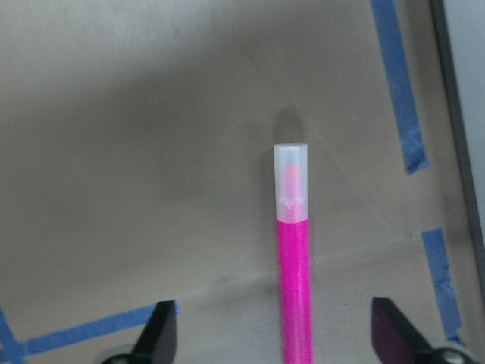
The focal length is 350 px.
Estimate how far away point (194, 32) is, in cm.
17.4
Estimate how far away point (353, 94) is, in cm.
17.7
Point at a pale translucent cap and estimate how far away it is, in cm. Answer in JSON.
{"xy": [290, 155], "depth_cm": 18.1}
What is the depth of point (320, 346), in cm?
21.2
